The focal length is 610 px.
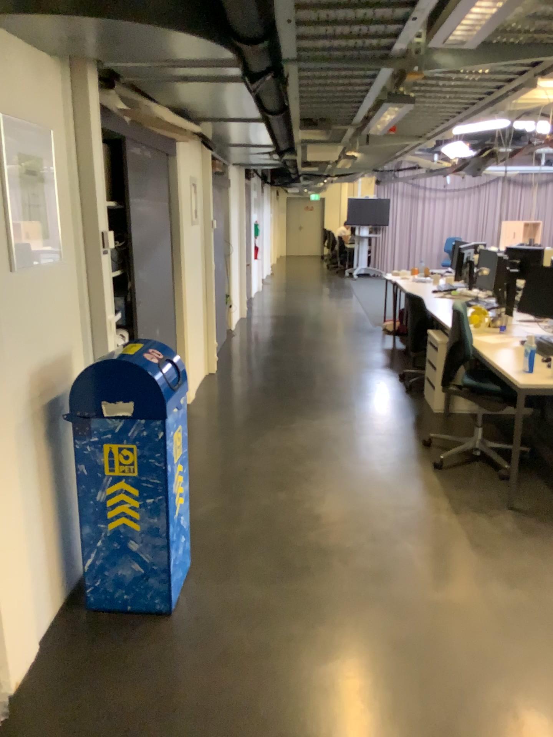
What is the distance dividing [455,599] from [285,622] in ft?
2.44

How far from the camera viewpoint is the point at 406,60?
6.60ft

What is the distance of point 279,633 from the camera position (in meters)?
2.37

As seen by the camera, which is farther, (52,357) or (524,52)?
(52,357)

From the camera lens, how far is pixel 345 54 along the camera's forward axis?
2043mm

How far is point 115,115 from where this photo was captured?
3.16 metres

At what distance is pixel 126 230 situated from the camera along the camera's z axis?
365 centimetres

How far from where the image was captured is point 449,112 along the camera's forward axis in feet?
10.6

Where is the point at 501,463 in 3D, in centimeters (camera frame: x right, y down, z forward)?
(138, 63, 372)

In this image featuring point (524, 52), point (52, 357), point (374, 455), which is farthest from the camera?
point (374, 455)

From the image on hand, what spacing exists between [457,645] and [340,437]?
85.2 inches

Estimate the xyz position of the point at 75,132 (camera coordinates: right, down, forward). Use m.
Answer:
(-0.84, -0.95, 2.54)

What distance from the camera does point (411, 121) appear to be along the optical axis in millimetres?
3457

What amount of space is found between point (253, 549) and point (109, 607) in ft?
2.47

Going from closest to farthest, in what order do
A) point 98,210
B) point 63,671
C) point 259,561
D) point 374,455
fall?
point 63,671, point 98,210, point 259,561, point 374,455

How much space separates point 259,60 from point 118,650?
2.21 m

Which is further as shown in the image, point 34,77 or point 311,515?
point 311,515

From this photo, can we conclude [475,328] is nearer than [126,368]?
No

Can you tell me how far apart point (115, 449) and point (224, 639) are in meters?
0.84

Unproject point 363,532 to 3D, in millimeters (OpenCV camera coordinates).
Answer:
(449, 883, 3117)

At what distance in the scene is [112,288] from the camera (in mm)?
2912

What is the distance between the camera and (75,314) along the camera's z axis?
2.62m

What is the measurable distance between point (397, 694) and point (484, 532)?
4.09 feet
